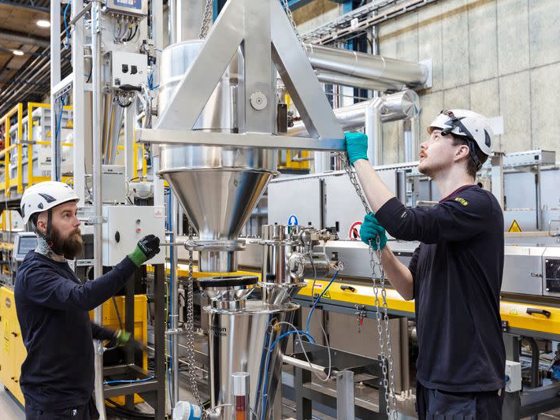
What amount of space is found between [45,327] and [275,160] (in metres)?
1.07

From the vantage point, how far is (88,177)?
3440mm

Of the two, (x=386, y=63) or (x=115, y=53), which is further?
(x=386, y=63)

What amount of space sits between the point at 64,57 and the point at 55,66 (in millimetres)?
9517

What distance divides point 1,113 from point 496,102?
17046 millimetres

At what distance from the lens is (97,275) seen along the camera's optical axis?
114 inches

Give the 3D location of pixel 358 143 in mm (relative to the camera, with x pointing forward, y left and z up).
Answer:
(1654, -238, 202)

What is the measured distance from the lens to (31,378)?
2.03m

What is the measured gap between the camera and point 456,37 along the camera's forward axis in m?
7.32

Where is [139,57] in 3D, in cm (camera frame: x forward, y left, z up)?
(322, 84, 91)

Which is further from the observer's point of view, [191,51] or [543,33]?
[543,33]

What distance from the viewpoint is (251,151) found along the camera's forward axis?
177 cm

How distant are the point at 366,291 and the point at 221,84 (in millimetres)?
2327

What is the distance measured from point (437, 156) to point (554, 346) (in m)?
3.26

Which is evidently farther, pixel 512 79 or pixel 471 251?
pixel 512 79

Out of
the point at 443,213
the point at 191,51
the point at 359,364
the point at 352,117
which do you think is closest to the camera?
the point at 443,213

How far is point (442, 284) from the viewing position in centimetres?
163

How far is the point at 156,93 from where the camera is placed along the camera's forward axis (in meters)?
2.20

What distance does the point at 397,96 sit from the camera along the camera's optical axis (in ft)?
20.8

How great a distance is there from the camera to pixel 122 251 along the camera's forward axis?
3.19 meters

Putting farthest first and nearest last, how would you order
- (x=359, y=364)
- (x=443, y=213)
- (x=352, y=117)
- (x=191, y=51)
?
(x=352, y=117) > (x=359, y=364) > (x=191, y=51) > (x=443, y=213)

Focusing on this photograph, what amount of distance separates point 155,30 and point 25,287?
6.93 ft

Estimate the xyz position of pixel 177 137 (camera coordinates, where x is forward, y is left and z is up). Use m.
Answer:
(1.51, 0.28, 0.20)
